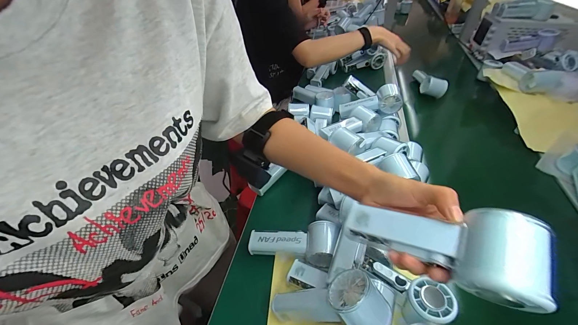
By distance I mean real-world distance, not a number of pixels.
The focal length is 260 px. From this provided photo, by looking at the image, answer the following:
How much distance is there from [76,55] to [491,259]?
0.32m

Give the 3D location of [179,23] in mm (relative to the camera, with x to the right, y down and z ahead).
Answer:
(-83, -105, 194)

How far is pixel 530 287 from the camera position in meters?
0.17

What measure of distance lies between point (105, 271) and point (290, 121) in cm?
25.5

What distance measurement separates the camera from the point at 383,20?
1067 millimetres

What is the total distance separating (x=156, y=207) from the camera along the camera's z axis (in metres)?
0.20

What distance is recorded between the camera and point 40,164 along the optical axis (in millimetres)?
148

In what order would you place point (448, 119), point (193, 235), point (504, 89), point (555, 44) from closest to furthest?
1. point (193, 235)
2. point (504, 89)
3. point (555, 44)
4. point (448, 119)

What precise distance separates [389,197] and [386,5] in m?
1.12

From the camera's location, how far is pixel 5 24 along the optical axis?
0.13 metres

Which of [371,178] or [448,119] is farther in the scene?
[448,119]

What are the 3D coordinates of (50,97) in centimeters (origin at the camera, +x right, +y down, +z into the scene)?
(-14.2, -3.9, 15.4)

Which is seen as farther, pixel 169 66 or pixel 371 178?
pixel 371 178

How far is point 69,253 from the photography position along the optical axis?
0.547 feet

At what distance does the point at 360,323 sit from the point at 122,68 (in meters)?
0.34

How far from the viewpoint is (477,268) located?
19.3cm

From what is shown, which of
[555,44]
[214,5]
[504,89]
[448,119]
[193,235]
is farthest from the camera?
[448,119]

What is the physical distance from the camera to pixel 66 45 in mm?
157

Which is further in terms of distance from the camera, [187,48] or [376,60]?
[376,60]

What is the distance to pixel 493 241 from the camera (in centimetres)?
19.5

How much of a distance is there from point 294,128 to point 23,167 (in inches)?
10.42

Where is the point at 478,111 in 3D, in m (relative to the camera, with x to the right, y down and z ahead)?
(0.646, -0.175, 0.875)

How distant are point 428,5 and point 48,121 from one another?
78.83 inches
